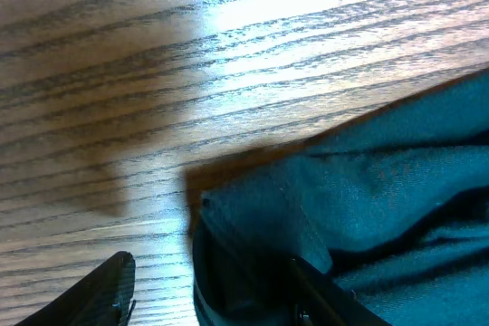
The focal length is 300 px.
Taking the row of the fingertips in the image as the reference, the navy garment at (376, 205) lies above it.
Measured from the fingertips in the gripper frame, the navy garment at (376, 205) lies 2.6 in to the right, 0.3 in up and 1.0 in forward.
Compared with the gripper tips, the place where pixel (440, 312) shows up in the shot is lower.
